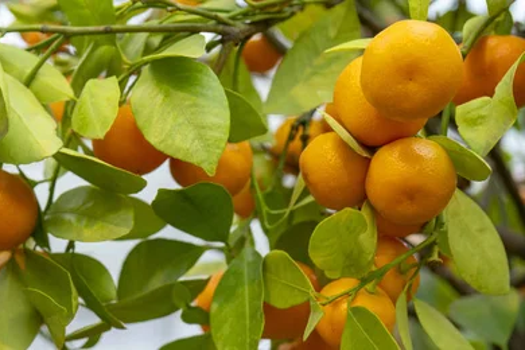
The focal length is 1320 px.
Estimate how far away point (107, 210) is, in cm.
63.1
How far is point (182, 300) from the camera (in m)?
0.662
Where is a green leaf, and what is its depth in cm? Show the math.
Position in the image: (182, 111)
Edge pixels: (152, 62), (216, 168)
Span in pixels = sqrt((216 - 152)^2 + (168 - 62)^2) = 124 px
True span ≈ 5.5 cm
Distance = focal length * true span / span in pixels = 1320 * 5.5 / 124 = 58.5 cm
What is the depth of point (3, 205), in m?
0.619
